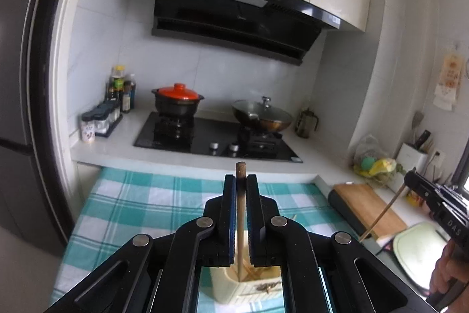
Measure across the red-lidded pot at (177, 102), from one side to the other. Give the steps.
Real size ≈ 16.0 cm
Opposite edges: (175, 83), (183, 117)
Size in pixels = √((183 − 175)² + (117 − 83)²) = 35 px
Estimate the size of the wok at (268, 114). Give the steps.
Real size ≈ 30.0 cm
Opposite edges: (233, 110), (292, 117)
Size in pixels = √((292 − 233)² + (117 − 110)²) = 59 px
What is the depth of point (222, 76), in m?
1.202
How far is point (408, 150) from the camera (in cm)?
76.8
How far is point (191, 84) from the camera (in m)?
1.177
